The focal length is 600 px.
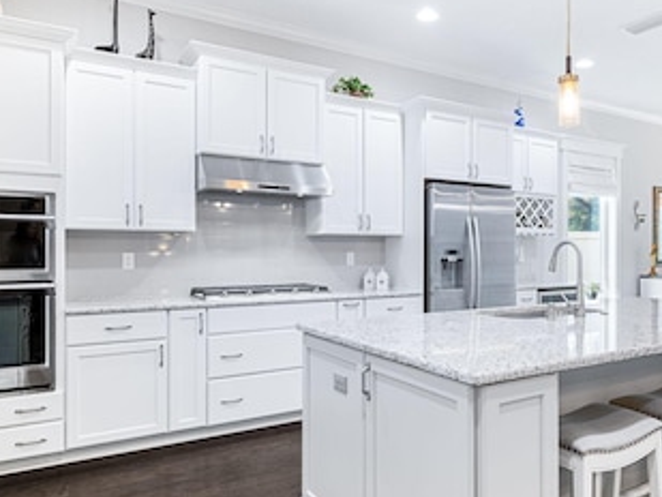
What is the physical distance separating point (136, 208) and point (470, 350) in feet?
8.87

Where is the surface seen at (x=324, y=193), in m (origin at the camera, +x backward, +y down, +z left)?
(-4.46, -0.40, 0.01)

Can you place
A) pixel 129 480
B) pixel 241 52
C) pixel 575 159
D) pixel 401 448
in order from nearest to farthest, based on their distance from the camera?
pixel 401 448 < pixel 129 480 < pixel 241 52 < pixel 575 159

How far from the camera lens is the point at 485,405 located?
163 centimetres

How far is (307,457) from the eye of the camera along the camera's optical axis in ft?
8.87

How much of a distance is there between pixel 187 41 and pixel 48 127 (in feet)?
4.13

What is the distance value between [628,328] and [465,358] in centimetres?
96

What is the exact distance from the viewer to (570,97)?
2.38 m

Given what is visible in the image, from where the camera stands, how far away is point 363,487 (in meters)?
2.22

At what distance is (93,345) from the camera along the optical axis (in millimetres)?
3696

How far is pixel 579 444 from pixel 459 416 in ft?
1.62

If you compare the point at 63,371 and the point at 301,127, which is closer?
the point at 63,371

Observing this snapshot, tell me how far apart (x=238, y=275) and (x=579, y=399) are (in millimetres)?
2839

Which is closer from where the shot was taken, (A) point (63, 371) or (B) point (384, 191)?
(A) point (63, 371)

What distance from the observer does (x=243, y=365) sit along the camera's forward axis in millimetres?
4063

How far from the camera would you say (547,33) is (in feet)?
14.9

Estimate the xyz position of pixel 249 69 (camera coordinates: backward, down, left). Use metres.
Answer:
(-4.24, -1.21, 0.51)

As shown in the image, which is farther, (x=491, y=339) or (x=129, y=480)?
(x=129, y=480)

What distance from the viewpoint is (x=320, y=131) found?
4475mm

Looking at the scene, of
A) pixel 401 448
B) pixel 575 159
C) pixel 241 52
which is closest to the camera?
pixel 401 448

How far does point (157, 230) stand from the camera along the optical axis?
4.11 metres

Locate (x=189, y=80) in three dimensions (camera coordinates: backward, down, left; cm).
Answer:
(-410, -109, 87)

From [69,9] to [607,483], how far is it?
4.15 meters
